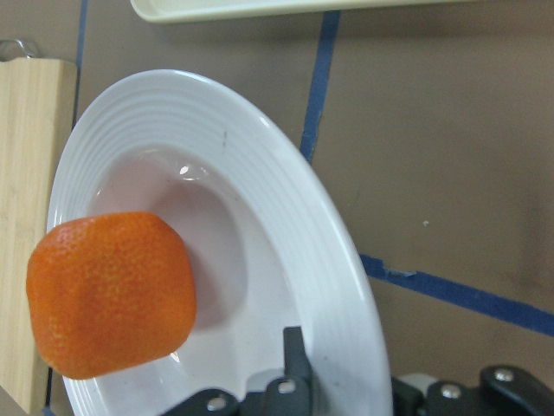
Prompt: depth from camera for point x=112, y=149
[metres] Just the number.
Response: 0.19

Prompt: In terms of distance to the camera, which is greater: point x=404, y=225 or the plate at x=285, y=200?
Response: point x=404, y=225

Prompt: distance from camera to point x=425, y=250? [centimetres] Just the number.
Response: 19

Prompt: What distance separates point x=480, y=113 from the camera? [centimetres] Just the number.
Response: 17

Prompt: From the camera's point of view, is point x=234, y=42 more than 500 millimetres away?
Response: no

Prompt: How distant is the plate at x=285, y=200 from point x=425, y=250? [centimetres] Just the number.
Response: 9

